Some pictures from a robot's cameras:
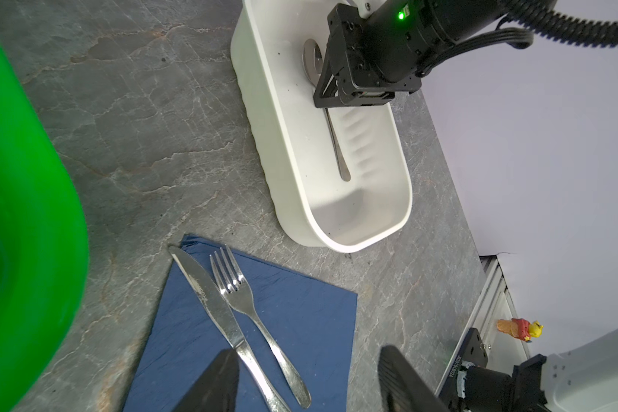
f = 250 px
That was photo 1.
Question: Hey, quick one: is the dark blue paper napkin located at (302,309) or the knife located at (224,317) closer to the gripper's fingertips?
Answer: knife

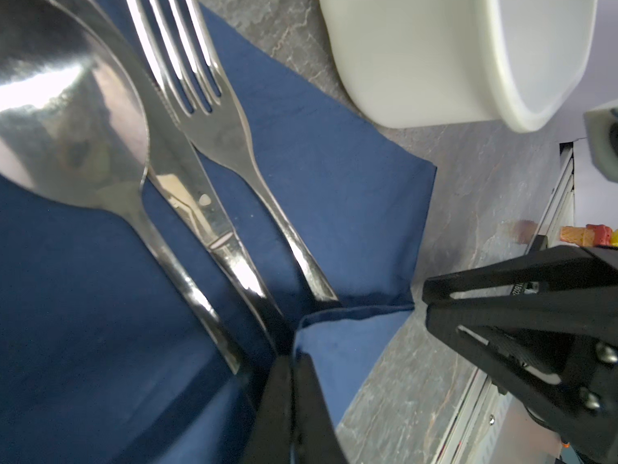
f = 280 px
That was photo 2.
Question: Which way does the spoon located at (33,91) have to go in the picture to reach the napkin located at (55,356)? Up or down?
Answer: down

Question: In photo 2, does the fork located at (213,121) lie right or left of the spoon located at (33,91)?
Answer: right

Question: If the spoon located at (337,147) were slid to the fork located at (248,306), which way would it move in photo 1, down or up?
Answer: down

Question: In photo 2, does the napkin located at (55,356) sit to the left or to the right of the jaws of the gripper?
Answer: left

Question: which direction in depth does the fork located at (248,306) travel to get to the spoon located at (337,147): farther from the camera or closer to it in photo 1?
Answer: farther

